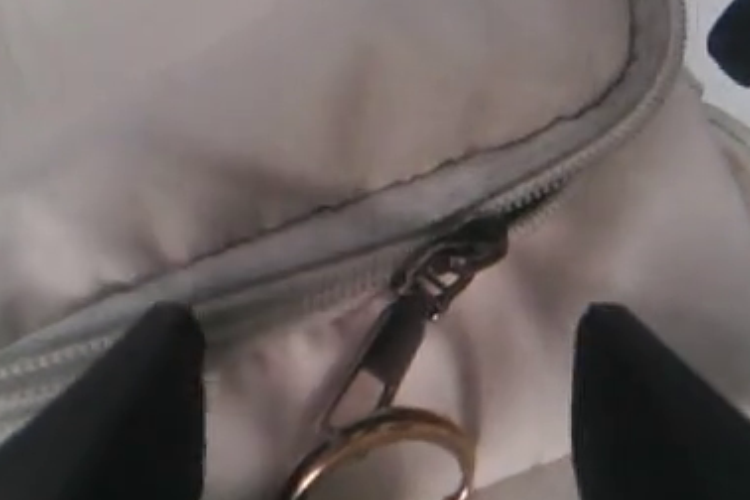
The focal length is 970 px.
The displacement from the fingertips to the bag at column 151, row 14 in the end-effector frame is 6.2 centimeters left, 0.5 centimeters up and 15.6 centimeters forward.
